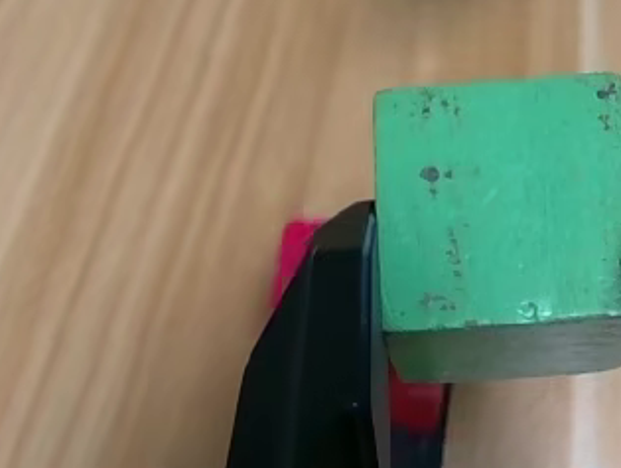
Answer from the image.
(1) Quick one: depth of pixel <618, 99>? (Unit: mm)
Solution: 112 mm
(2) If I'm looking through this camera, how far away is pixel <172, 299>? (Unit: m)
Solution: 0.218 m
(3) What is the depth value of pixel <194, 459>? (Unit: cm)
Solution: 19.8 cm
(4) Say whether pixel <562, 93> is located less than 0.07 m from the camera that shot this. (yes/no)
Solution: No
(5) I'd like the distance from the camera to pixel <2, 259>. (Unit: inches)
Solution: 9.0 in
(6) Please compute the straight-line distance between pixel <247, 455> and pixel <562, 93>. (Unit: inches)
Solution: 2.7 in
